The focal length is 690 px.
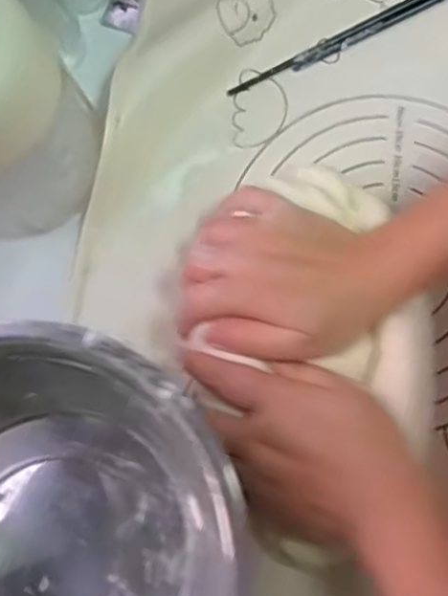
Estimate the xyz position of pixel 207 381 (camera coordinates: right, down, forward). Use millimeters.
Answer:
(-9, 47, 408)

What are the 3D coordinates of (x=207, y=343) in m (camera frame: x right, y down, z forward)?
(-0.009, 0.026, 0.415)

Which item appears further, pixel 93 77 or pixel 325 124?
pixel 93 77

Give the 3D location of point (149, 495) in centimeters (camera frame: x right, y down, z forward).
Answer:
(-4.5, 12.3, 45.8)

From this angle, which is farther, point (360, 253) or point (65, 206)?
point (65, 206)

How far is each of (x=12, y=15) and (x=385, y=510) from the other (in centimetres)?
33.5

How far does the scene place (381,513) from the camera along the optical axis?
0.362 meters

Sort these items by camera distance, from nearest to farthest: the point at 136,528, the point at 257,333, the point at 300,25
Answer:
the point at 257,333
the point at 136,528
the point at 300,25

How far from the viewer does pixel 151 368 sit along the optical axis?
372mm

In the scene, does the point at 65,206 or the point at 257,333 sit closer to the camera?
the point at 257,333

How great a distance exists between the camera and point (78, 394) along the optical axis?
18.54 inches

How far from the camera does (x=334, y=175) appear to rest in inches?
17.99

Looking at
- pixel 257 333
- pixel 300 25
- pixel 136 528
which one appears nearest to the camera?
pixel 257 333

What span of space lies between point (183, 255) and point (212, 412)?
12.6 cm

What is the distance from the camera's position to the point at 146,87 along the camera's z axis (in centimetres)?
49.7

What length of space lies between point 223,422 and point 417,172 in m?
0.224

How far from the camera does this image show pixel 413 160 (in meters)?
0.482

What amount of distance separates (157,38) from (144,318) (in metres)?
0.213

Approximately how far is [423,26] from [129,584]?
43.8 centimetres

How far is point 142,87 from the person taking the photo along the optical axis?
0.496m

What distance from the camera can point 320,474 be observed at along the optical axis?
1.254 feet

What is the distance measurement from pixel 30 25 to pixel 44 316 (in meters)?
0.331

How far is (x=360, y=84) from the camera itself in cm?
49.7
